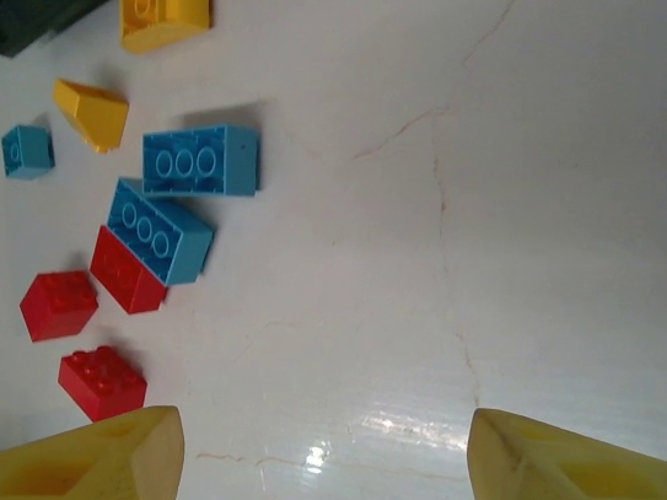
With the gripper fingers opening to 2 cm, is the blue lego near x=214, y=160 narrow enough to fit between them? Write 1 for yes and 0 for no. 0
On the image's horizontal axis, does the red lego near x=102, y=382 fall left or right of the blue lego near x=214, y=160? left
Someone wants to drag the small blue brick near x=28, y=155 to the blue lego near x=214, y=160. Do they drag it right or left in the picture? right
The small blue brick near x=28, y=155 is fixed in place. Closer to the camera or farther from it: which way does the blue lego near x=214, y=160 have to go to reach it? farther
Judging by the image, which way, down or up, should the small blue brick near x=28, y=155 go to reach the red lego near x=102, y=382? down
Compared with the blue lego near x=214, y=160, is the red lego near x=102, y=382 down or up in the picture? down
